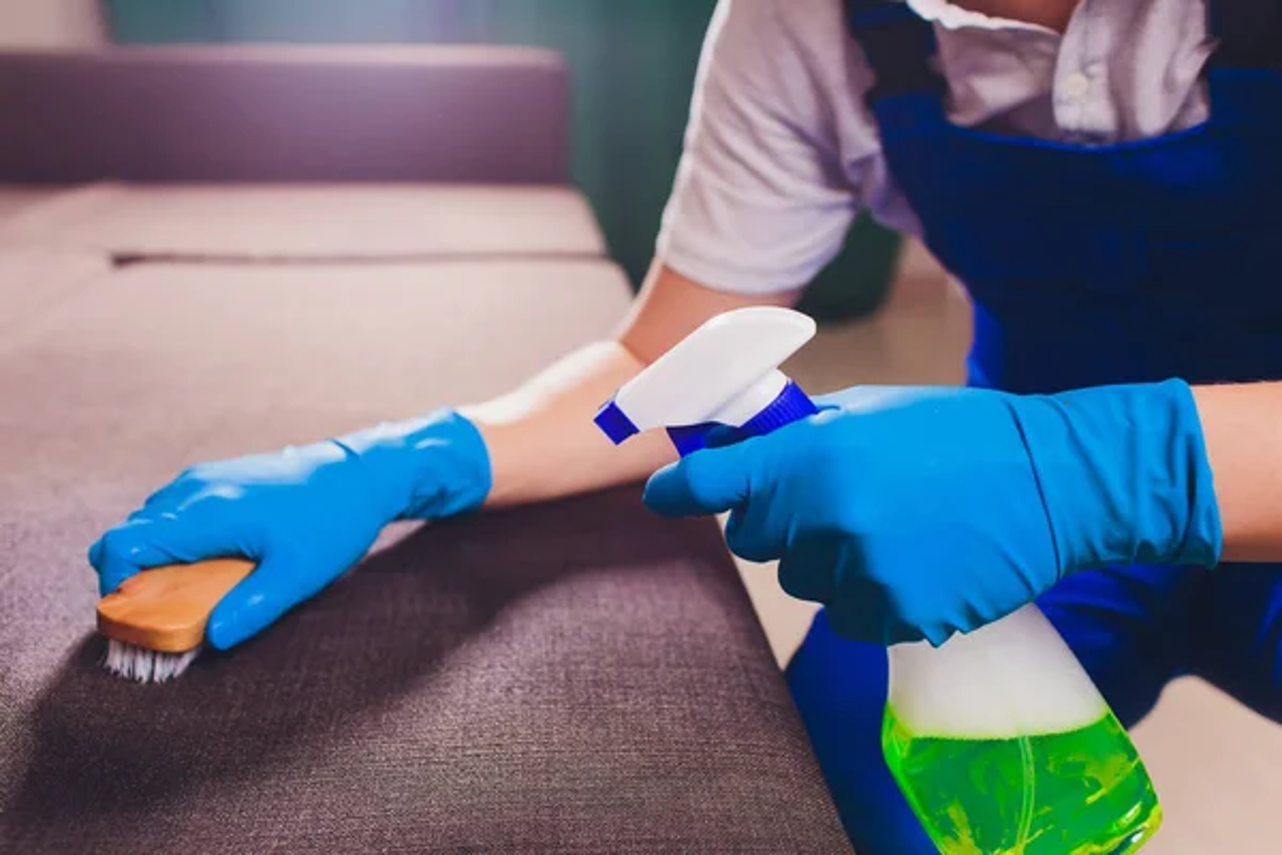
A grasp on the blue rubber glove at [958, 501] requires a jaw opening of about 4 inches.
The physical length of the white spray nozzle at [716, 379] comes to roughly 4 inches.
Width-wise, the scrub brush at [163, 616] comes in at 2 inches.
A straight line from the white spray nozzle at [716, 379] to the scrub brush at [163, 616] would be 11 inches long.
